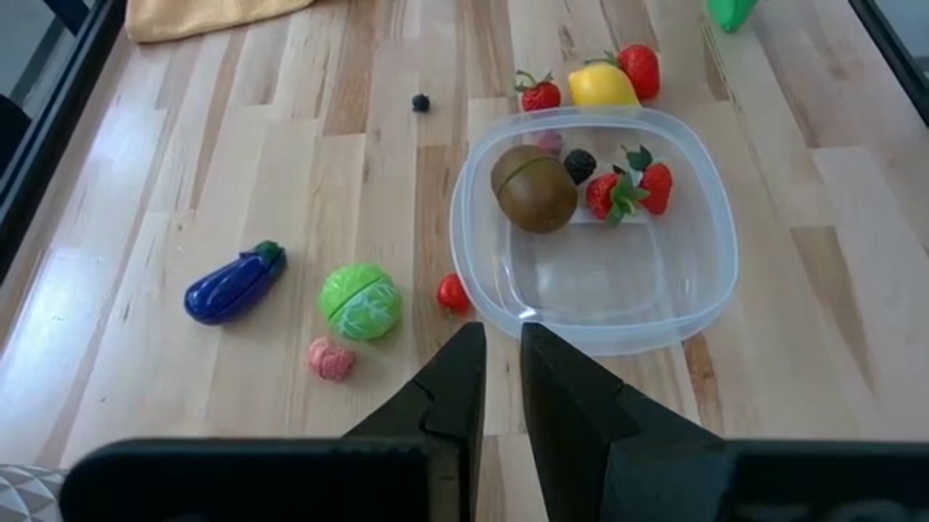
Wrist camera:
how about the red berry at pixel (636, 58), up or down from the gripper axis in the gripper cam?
up
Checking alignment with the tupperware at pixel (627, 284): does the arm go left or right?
right
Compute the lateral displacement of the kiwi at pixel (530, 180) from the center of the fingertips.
right 3.1 centimetres
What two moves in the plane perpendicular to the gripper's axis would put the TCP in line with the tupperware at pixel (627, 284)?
right 9.7 centimetres; down 6.6 centimetres
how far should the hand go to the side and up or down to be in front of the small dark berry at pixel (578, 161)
right 7.0 centimetres; up 0.9 centimetres
